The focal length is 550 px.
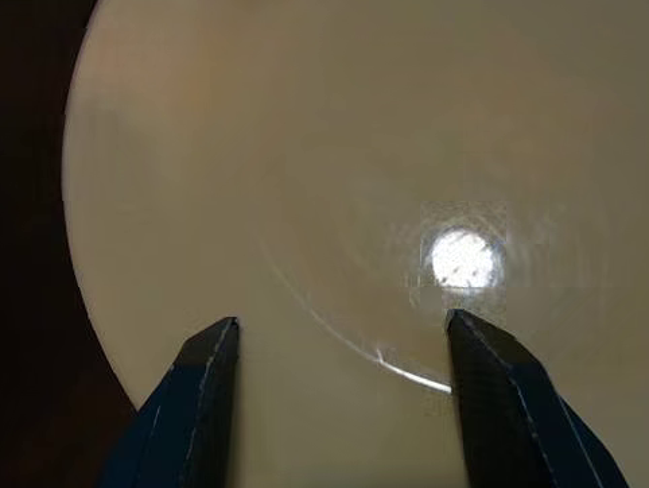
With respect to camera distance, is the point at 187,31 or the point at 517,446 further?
the point at 187,31

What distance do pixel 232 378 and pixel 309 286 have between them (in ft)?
0.089

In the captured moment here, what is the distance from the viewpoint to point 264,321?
0.371 ft

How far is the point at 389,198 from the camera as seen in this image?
0.388 ft

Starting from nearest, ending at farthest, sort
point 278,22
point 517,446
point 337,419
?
point 517,446, point 337,419, point 278,22

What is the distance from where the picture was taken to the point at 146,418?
77 mm

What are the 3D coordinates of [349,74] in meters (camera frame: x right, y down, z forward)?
(0.005, -0.038, 0.126)

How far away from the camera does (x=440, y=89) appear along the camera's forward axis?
123 millimetres

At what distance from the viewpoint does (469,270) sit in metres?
0.116

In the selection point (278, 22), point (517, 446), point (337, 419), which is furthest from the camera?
point (278, 22)

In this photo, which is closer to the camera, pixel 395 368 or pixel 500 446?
pixel 500 446

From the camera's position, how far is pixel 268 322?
113mm

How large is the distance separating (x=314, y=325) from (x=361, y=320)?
0.010 m

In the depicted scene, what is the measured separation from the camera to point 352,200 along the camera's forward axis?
119mm

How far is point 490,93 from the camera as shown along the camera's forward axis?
122 millimetres

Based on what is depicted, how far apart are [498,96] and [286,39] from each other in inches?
1.95

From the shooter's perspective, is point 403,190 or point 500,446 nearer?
point 500,446

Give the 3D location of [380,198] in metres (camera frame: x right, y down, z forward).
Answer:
(0.012, -0.009, 0.118)

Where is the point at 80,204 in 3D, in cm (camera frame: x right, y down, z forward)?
(-5.1, -0.8, 11.2)

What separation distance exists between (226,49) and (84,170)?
0.141ft

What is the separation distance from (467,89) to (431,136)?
0.014m

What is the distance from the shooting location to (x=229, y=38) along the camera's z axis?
0.419 ft

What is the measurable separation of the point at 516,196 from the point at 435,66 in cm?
3.4
